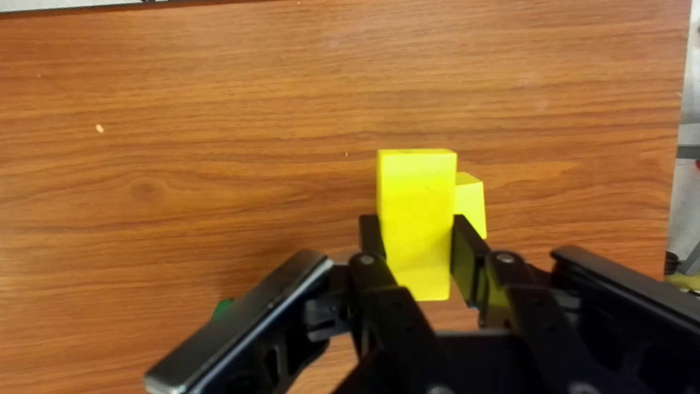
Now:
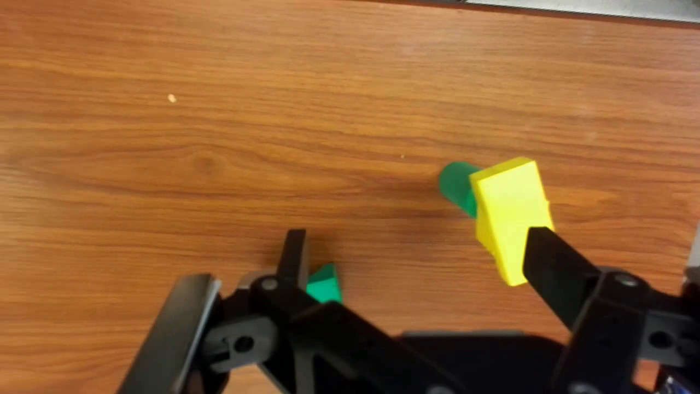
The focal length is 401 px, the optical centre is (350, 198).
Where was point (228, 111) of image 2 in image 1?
[159, 133]
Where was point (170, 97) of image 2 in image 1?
[98, 127]
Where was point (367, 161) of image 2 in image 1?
[310, 164]
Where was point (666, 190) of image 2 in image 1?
[633, 150]
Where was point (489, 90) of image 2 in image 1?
[425, 72]
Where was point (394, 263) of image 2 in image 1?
hidden
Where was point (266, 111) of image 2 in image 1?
[198, 127]
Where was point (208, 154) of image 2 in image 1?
[145, 180]
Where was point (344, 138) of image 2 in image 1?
[283, 144]
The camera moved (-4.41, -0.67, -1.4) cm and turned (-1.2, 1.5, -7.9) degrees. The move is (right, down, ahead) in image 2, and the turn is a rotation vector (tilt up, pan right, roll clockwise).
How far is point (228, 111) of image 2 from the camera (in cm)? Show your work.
Same point in image 1: (159, 133)
Lens distortion: small
With the camera's turn undone = (159, 133) rotated by (1.2, -1.5, 7.9) degrees = (157, 97)
Shift in x = 157 - 228 = -71 px
Pixels from centre = 157 - 350 = -193 px
Depth = (focal length * move right - pixels from centre * move ahead) / shift = (401 * (-4.41) - (-193) * (-1.4)) / (-71) = (-1768.41 - 270.2) / (-71) = -2038.61 / (-71) = 28.7 cm
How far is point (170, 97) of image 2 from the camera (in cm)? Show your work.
Same point in image 1: (98, 127)
Lens distortion: small
With the camera's turn undone = (98, 127) rotated by (1.2, -1.5, 7.9) degrees = (95, 82)
Shift in x = 95 - 170 = -75 px
Pixels from centre = 95 - 350 = -255 px
Depth = (focal length * move right - pixels from centre * move ahead) / shift = (401 * (-4.41) - (-255) * (-1.4)) / (-75) = (-1768.41 - 357) / (-75) = -2125.41 / (-75) = 28.3 cm
